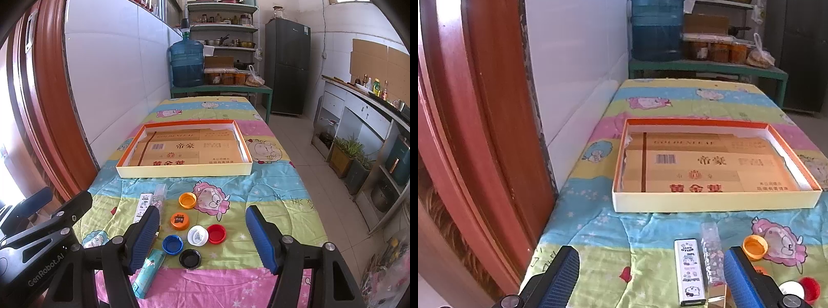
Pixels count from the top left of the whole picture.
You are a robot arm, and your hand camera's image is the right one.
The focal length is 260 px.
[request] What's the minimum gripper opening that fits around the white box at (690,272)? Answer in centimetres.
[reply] 2.7 cm
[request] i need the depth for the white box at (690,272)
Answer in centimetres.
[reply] 25.1 cm
